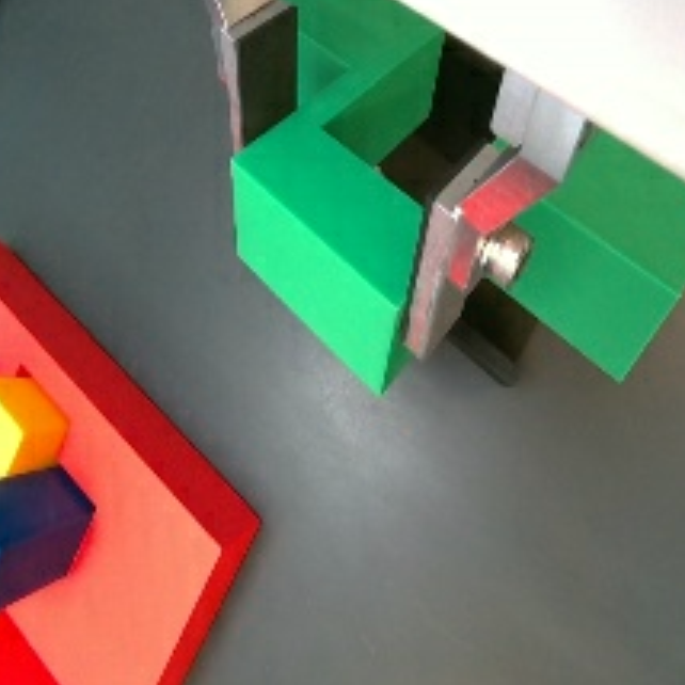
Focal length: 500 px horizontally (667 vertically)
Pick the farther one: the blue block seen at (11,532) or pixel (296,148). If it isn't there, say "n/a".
The blue block seen at (11,532)

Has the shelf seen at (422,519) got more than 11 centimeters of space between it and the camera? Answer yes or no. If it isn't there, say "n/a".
n/a

